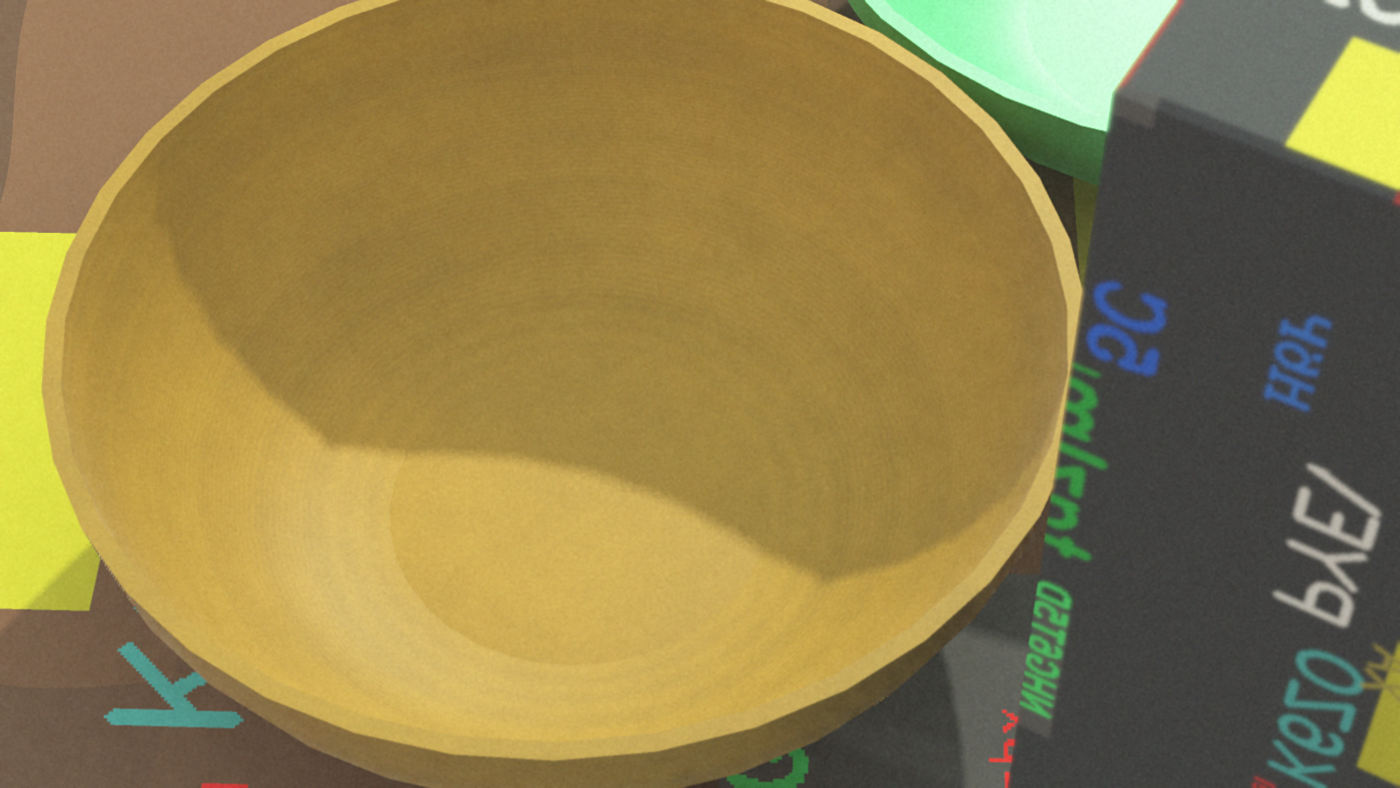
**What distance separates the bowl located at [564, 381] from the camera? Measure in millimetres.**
approx. 490 mm

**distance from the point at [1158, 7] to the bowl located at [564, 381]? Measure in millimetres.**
approx. 151 mm

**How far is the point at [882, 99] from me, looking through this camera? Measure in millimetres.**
approx. 475 mm

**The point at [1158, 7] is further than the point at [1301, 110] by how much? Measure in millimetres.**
approx. 317 mm

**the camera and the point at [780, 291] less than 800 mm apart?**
yes

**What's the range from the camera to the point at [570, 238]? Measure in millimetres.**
approx. 500 mm

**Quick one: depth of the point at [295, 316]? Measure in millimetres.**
approx. 483 mm

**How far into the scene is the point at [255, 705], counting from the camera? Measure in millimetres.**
approx. 396 mm

